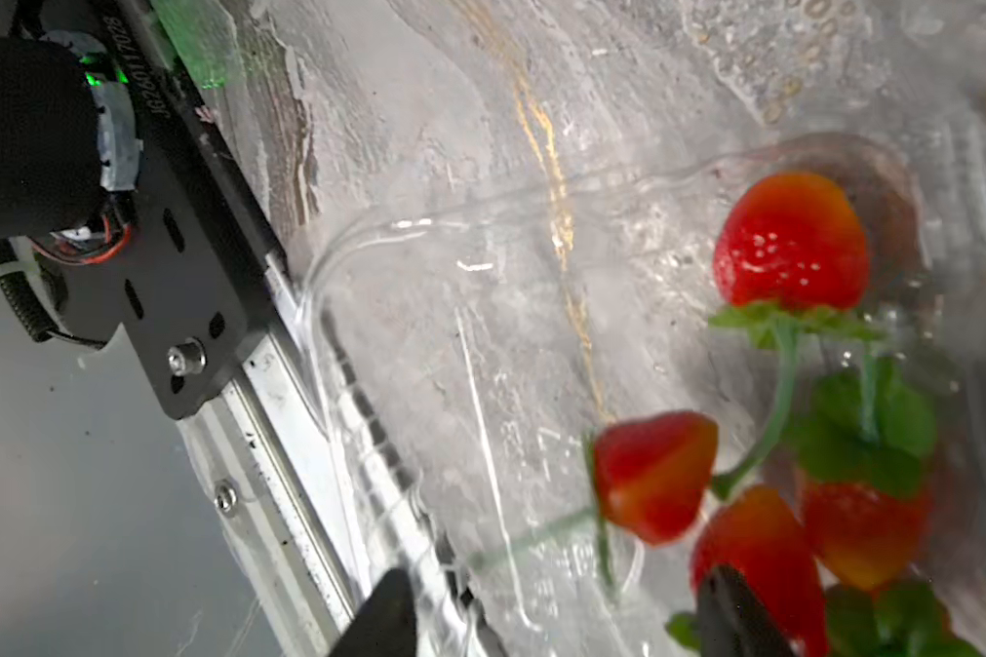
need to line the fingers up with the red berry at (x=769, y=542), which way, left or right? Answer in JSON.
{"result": "right"}
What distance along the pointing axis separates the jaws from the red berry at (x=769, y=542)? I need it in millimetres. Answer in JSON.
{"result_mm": 15}
